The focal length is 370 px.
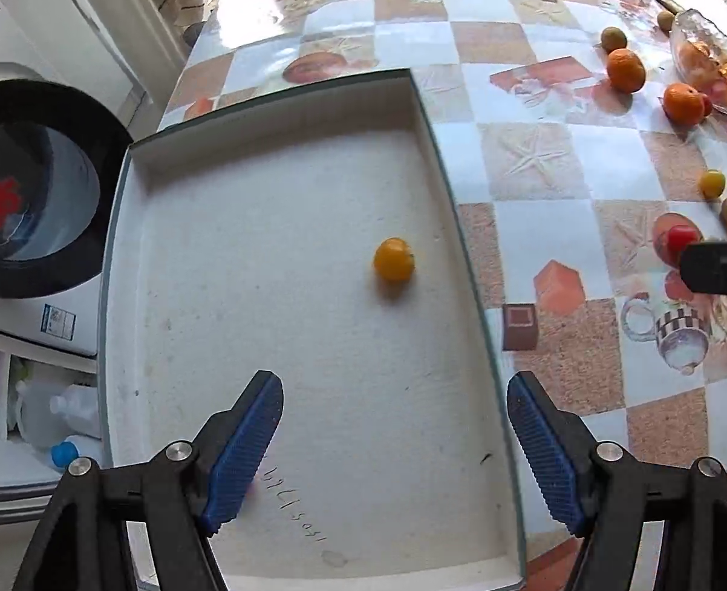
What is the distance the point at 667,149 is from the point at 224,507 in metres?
0.328

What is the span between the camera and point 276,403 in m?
0.113

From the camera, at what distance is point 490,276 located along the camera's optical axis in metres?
0.193

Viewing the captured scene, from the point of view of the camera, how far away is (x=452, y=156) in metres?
0.217

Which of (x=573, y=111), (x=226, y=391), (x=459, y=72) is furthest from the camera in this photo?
(x=459, y=72)

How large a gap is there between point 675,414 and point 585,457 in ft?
0.522

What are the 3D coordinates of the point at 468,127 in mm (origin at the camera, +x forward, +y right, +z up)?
(222, 68, 111)

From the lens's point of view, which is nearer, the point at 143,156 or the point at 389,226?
the point at 389,226

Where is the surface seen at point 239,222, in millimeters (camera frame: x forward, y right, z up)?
(221, -78, 44)

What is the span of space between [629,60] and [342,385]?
0.308 metres

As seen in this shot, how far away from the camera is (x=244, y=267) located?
21.1 cm

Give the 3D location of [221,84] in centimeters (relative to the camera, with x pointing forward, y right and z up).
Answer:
(27.0, -12.8, 18.0)

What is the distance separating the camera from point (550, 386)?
6.78 inches

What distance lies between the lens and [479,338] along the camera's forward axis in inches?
6.89

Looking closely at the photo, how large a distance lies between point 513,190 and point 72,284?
838 millimetres

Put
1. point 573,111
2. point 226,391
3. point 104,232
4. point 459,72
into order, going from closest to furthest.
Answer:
point 226,391 < point 573,111 < point 459,72 < point 104,232

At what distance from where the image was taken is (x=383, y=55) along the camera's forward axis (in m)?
0.252

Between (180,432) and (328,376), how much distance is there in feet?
0.321

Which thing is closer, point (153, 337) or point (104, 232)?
point (153, 337)

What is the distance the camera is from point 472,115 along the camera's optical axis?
224 millimetres

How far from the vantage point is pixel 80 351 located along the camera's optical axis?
753 mm

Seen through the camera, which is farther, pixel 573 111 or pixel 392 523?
pixel 573 111

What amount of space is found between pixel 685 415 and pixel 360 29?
380 mm
